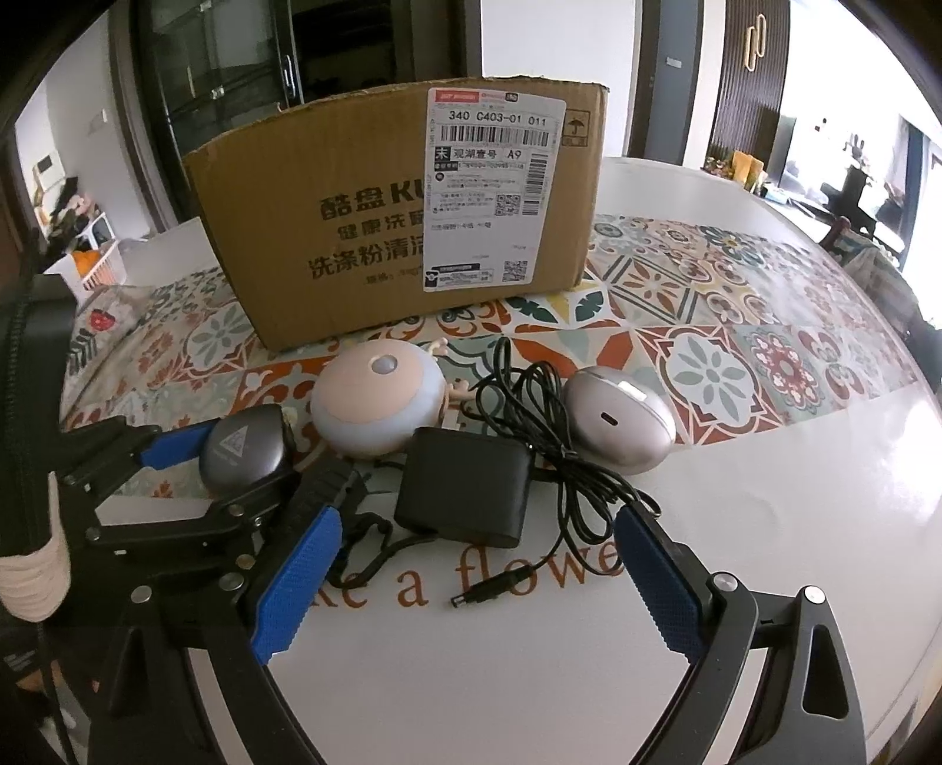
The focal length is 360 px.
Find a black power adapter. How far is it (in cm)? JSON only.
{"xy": [465, 489], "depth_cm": 14.3}
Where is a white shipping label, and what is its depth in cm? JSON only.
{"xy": [495, 189], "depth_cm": 17.8}
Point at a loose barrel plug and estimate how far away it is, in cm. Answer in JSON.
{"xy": [477, 589], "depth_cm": 13.8}
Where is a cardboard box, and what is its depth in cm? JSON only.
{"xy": [377, 236], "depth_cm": 18.3}
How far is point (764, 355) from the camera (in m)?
0.224
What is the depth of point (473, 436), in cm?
15.5
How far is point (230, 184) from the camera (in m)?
0.127
